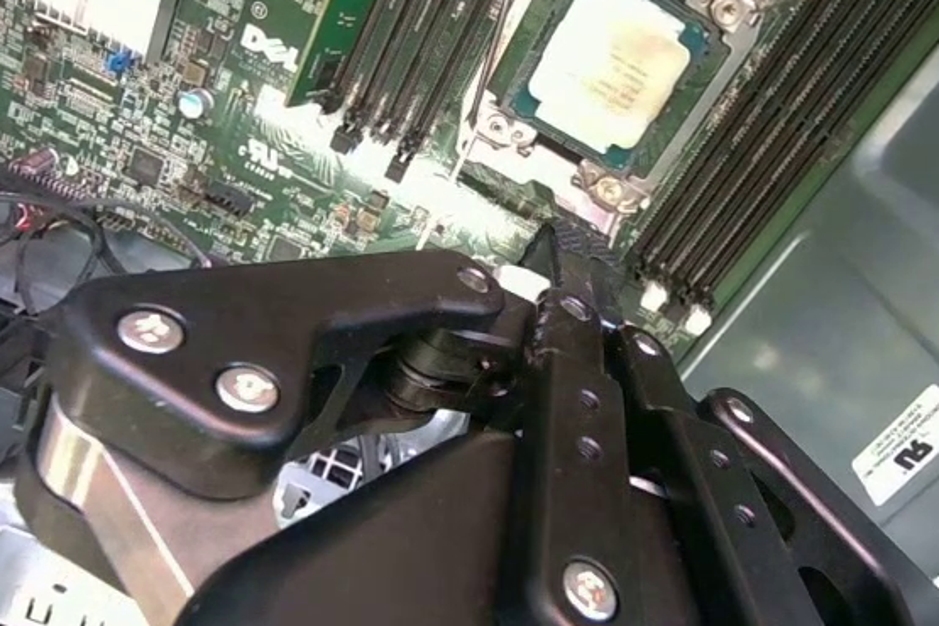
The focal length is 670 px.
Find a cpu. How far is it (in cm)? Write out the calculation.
Position in the image: (613, 56)
Endpoints: (570, 136), (649, 0)
Span in the image = sqrt((649 - 570)^2 + (136 - 0)^2) = 157 px
Actual span: about 4.9 cm
Distance from the camera = focal length * actual span / span in the image = 670 * 4.9 / 157 = 20.9 cm
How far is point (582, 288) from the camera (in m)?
0.139
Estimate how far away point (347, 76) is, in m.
0.226
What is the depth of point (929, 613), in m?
0.088
